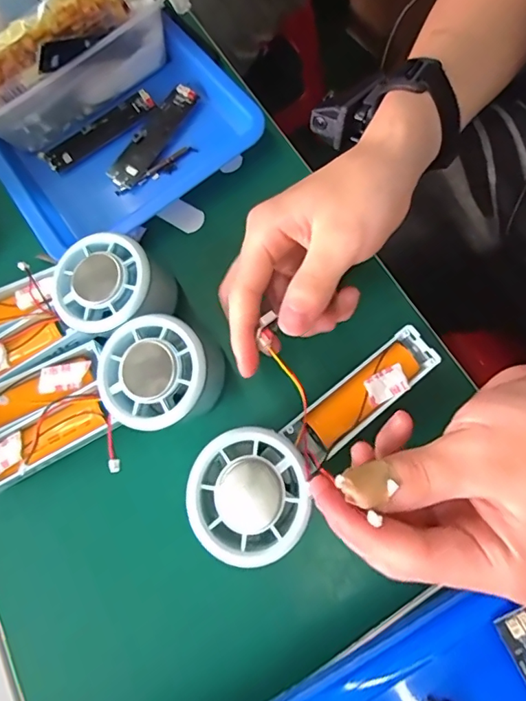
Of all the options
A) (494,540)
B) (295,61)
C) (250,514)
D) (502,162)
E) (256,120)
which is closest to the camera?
(494,540)

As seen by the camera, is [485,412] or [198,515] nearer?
[485,412]

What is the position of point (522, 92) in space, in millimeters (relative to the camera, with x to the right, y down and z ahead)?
(212, -211, 353)

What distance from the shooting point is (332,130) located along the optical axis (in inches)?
12.07

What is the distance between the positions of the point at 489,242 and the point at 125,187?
0.280m

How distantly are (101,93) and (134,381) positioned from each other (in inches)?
8.97

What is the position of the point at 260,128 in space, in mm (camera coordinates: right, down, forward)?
(-1, -156, 308)

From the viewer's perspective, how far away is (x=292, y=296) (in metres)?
0.239

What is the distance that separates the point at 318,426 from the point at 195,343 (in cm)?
7.9

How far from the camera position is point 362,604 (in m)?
0.328

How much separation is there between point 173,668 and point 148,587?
1.85 inches

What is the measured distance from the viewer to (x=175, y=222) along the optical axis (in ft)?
1.055

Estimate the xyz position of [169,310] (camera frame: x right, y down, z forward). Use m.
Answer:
(-0.060, -0.029, 0.309)

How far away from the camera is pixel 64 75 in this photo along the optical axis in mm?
284

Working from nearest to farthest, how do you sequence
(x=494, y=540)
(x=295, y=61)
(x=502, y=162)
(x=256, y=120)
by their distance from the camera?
(x=494, y=540), (x=256, y=120), (x=502, y=162), (x=295, y=61)

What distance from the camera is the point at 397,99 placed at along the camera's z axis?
26.5 cm

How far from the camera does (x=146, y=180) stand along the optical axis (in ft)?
1.085

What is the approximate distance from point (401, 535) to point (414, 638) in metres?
0.071

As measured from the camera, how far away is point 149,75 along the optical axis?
1.119ft

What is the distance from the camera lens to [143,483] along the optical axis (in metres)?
0.390

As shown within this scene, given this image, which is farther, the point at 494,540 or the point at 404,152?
the point at 404,152

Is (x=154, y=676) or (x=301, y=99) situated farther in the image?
(x=301, y=99)
